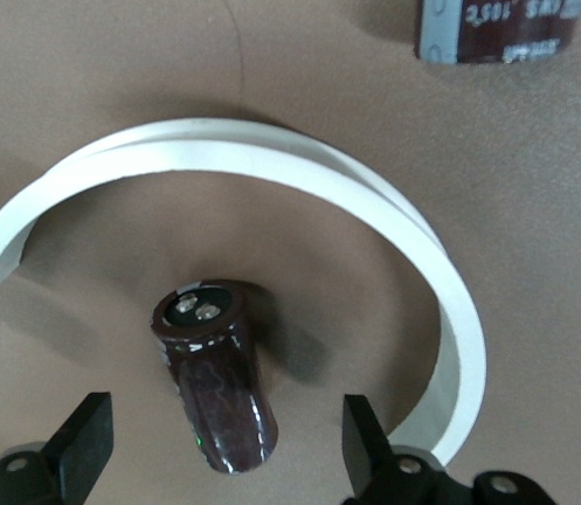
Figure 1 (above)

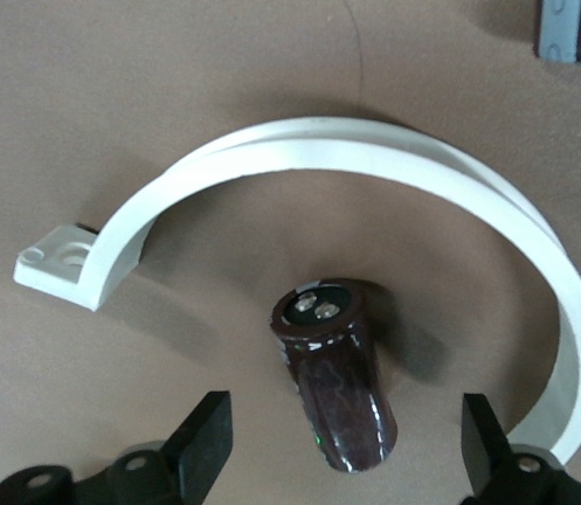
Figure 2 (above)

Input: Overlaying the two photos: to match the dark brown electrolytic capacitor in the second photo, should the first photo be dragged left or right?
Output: Right.
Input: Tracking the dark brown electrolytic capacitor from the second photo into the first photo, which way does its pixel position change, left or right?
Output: Left.
